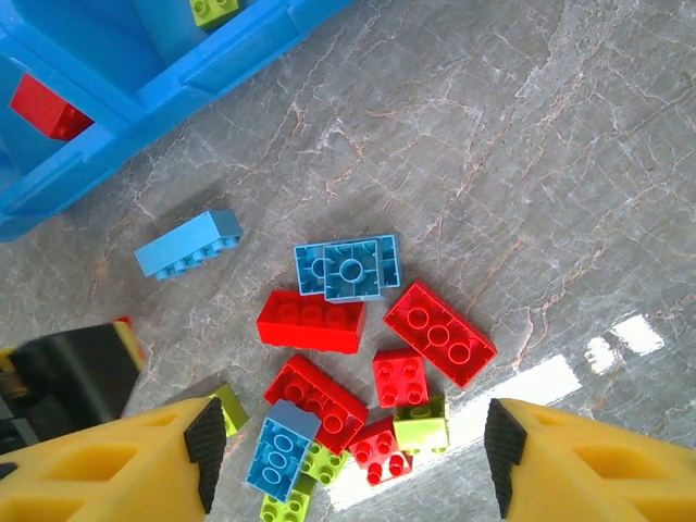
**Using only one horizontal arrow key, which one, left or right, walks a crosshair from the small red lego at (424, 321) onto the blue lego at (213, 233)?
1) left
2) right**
1

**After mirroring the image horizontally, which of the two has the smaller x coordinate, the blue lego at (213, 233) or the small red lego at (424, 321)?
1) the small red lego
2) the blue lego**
1

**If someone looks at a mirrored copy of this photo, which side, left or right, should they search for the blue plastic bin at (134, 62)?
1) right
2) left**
1

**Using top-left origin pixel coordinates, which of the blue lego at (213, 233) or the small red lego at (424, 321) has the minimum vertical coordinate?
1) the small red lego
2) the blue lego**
2

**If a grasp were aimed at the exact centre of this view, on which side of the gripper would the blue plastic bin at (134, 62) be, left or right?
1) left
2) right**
1

